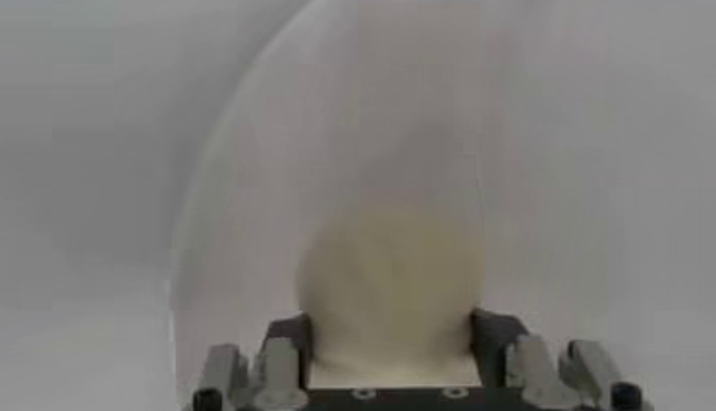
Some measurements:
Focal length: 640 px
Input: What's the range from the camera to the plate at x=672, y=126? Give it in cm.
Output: 27.0 cm
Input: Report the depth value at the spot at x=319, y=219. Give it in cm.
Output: 25.7 cm
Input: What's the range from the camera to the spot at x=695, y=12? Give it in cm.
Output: 25.5 cm
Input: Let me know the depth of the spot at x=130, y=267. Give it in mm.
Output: 257 mm
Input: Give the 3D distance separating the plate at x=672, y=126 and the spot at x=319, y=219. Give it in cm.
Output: 15.7 cm
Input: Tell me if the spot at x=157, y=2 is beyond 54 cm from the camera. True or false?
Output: False
